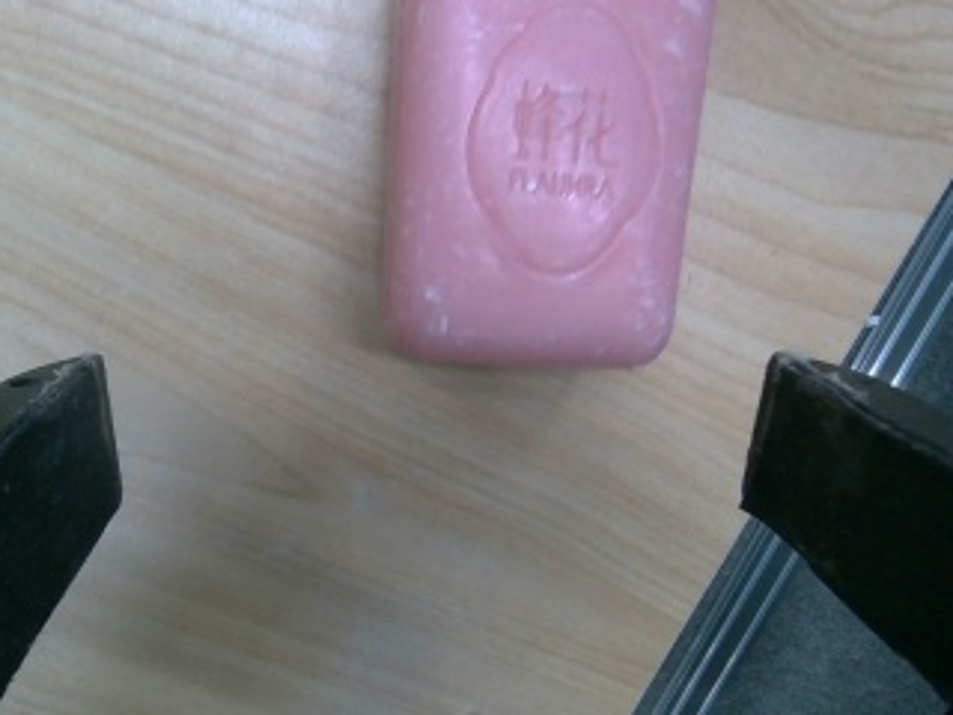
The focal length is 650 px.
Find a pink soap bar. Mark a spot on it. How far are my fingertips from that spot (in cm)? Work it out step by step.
Where the fingertips would meet: at (446, 394), depth: about 11.2 cm
Pink soap bar: at (552, 84), depth: about 10.3 cm
Ahead = object depth - fingertip depth = 10.3 - 11.2 = -0.9 cm
Right of the fingertips: about 1.6 cm
Down from the fingertips: about -5.0 cm
Straight-line distance = sqrt(ahead^2 + right^2 + down^2) = sqrt((-0.9)^2 + 1.6^2 + (-5.0)^2) = 5.3 cm
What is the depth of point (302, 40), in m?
0.123
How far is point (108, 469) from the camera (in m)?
0.091
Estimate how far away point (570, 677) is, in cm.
15.9
